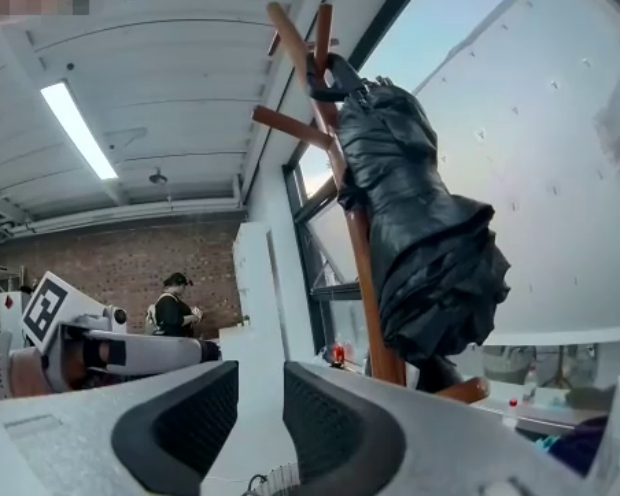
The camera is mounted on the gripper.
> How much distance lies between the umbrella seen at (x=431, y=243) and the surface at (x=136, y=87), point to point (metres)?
roughly 2.11 meters
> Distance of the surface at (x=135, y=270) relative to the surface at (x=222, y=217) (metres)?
Straight line: 1.66 meters.
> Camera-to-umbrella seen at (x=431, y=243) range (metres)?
0.10 meters from the camera.
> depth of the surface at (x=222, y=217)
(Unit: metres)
It's about 3.14 meters away.
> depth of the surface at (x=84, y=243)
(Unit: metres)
Looks like 2.12 meters.
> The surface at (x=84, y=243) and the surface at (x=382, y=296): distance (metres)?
Roughly 4.13 meters in a straight line.
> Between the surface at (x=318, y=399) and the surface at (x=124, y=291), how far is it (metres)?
Somewhere around 3.61 meters.
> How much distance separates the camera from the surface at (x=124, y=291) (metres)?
It's roughly 2.30 meters from the lens.
